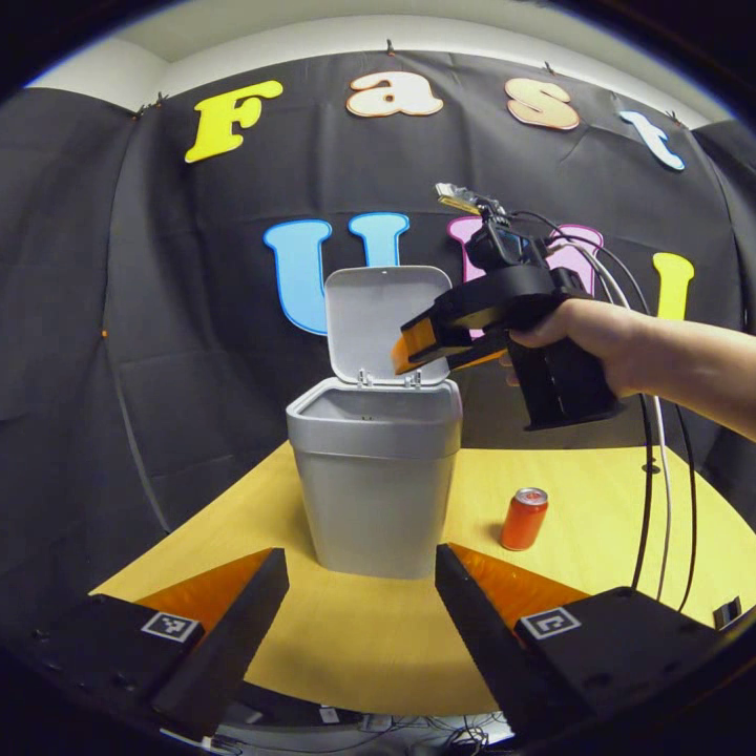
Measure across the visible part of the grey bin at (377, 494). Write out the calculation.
Real size ≈ 19.3 cm
Opposite edges: (287, 422), (461, 422)
Size in pixels = 461 − 287 = 174 px
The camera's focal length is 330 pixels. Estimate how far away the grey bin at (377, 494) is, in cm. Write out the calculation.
Depth = focal length × real size / size in pixels = 330 × 19.3 / 174 = 36.6 cm
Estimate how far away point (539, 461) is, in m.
0.740
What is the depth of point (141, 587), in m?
0.366
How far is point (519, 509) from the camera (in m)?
0.457
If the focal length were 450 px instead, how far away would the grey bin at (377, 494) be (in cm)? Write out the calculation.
Depth = focal length × real size / size in pixels = 450 × 19.3 / 174 = 49.9 cm
